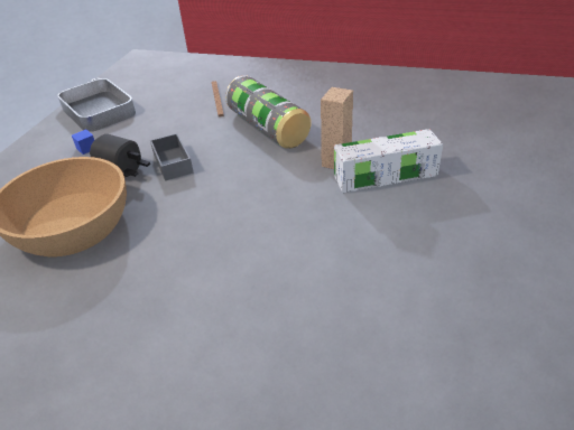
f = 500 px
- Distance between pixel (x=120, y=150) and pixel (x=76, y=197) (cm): 7.3
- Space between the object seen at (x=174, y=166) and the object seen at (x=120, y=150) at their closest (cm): 0.9
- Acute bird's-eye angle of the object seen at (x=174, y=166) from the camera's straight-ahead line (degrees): 21
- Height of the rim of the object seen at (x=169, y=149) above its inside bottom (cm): 1.9
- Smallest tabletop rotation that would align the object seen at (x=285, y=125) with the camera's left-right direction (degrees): 55
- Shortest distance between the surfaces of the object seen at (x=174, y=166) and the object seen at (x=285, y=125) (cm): 8.9
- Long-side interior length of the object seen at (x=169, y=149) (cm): 6.2
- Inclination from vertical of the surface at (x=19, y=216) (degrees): 32
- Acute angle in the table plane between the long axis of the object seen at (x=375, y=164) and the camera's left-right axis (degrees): 12
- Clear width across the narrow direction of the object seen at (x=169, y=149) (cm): 3.2
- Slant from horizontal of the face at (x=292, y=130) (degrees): 90
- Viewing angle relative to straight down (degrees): 50
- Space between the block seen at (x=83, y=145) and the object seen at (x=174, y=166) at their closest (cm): 8.2
